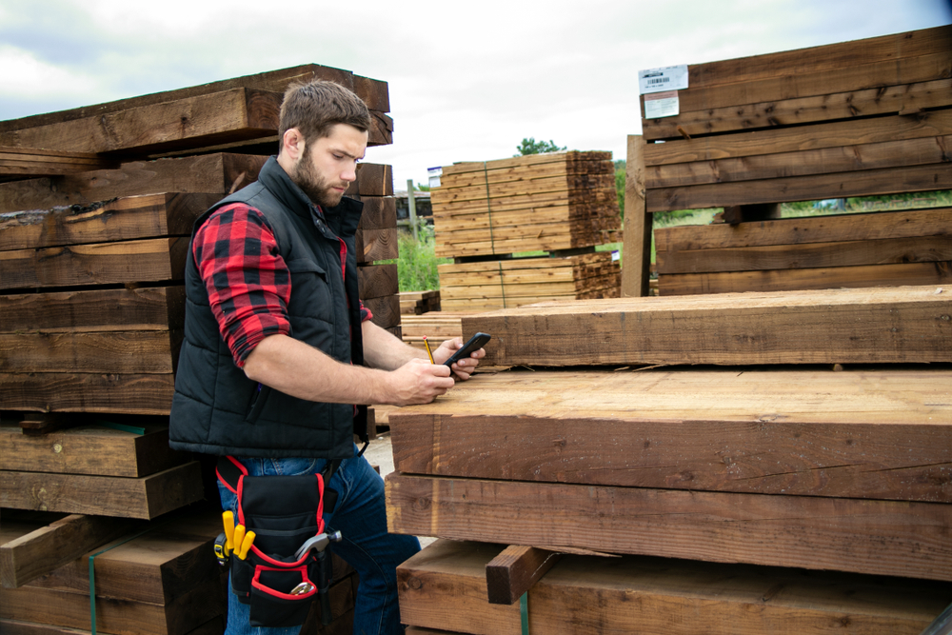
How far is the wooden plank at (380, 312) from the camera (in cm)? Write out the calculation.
Opposite edges: (363, 303), (399, 296)
Actual size ~ 17.7 cm
Apparent size = sqrt((399 - 363)**2 + (303 - 296)**2) = 37 px
Focal length ~ 770 px
Depth = focal length * actual size / apparent size = 770 * 17.7 / 37 = 368.4 cm
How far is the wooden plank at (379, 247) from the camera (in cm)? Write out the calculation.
Opposite edges: (355, 245), (397, 245)
Actual size ~ 20.1 cm
Apparent size = 397 - 355 = 42 px
Depth = focal length * actual size / apparent size = 770 * 20.1 / 42 = 368.5 cm
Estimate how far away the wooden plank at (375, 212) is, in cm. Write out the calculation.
Opposite edges: (360, 219), (396, 218)
Actual size ~ 17.5 cm
Apparent size = sqrt((396 - 360)**2 + (219 - 218)**2) = 36 px
Depth = focal length * actual size / apparent size = 770 * 17.5 / 36 = 374.3 cm
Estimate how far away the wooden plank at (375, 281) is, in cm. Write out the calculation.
Opposite edges: (358, 281), (398, 281)
Actual size ~ 19.1 cm
Apparent size = 398 - 358 = 40 px
Depth = focal length * actual size / apparent size = 770 * 19.1 / 40 = 367.7 cm
